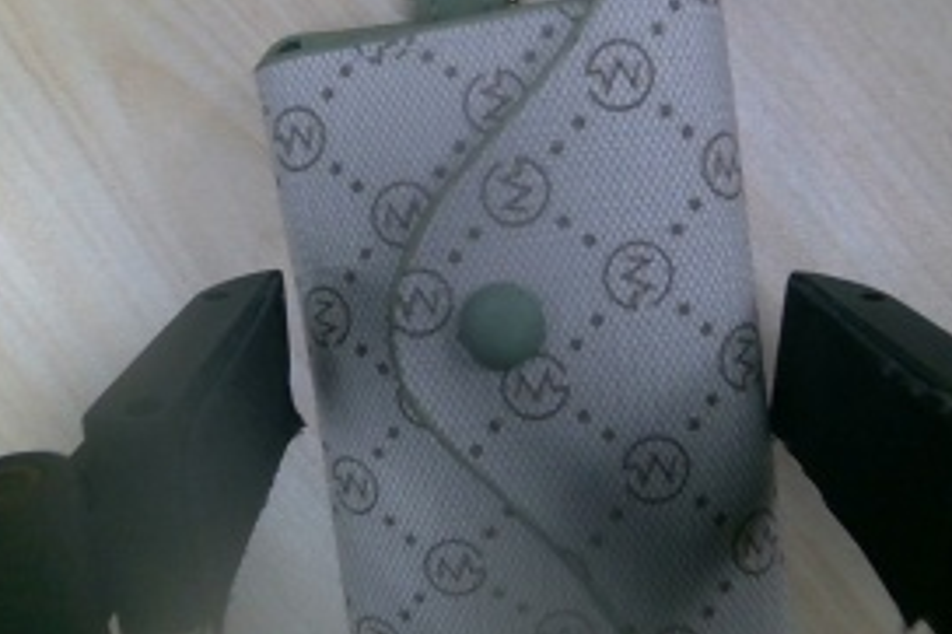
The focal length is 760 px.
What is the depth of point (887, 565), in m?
0.07
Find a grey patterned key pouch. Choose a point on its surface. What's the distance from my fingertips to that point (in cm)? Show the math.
Where the fingertips would meet: pixel (524, 317), depth ≈ 11.2 cm
Grey patterned key pouch: pixel (505, 141), depth ≈ 9.2 cm
Ahead = object depth - fingertip depth = 9.2 - 11.2 = -2.0 cm
Right of the fingertips ≈ -0.4 cm
Down from the fingertips ≈ -2.2 cm
Straight-line distance = √(ahead² + right² + down²) = √((-2.0)² + (-0.4)² + (-2.2)²) = 3.0 cm
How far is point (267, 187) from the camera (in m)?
0.12
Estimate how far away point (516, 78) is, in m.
0.10
